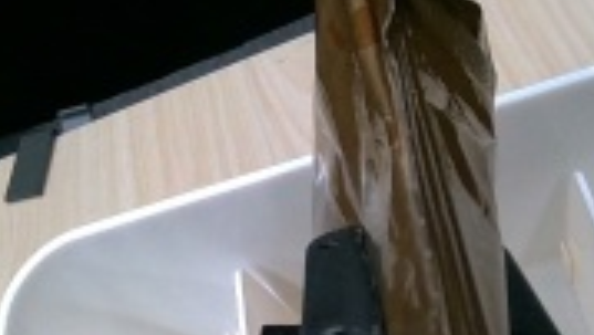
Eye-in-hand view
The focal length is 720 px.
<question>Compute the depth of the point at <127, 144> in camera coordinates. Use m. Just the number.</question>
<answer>0.381</answer>
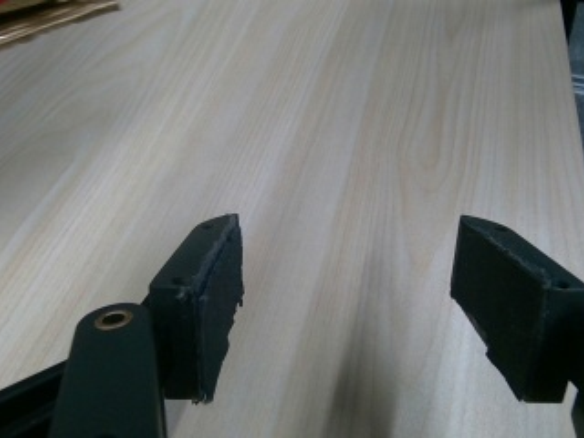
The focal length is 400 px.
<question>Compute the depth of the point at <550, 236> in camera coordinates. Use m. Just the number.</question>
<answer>0.155</answer>
